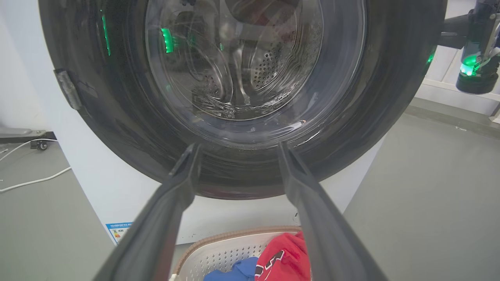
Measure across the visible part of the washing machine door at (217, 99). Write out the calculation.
Real span ≈ 48.2 cm
Edges: (70, 99), (411, 99)
Span in the image = 411 − 70 = 341 px
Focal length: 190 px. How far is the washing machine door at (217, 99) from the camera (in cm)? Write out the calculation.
Depth = focal length × real span ÷ span in the image = 190 × 48.2 ÷ 341 = 26.9 cm
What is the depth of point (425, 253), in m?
0.53
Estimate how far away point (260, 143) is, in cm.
36.3
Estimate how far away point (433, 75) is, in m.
1.38
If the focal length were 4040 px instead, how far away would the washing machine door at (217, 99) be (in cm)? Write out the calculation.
Depth = focal length × real span ÷ span in the image = 4040 × 48.2 ÷ 341 = 571.0 cm
